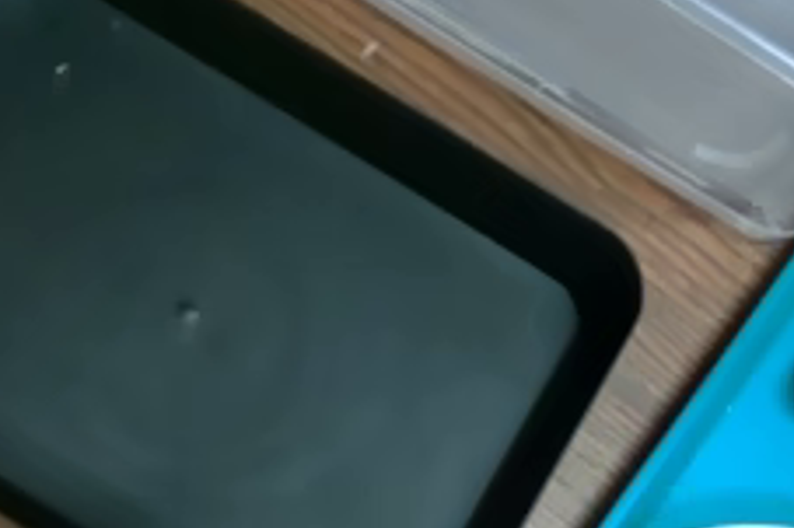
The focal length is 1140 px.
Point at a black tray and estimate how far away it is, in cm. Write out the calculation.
Pixel: (99, 246)
Opposite edges: (27, 523), (313, 50)
Span in pixels = sqrt((313 - 27)**2 + (523 - 50)**2) = 553 px
Actual span ~ 19.1 cm
Depth = focal length * actual span / span in pixels = 1140 * 19.1 / 553 = 39.4 cm
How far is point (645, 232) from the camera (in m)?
0.43
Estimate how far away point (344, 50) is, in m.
0.43
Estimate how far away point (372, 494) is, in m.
0.40
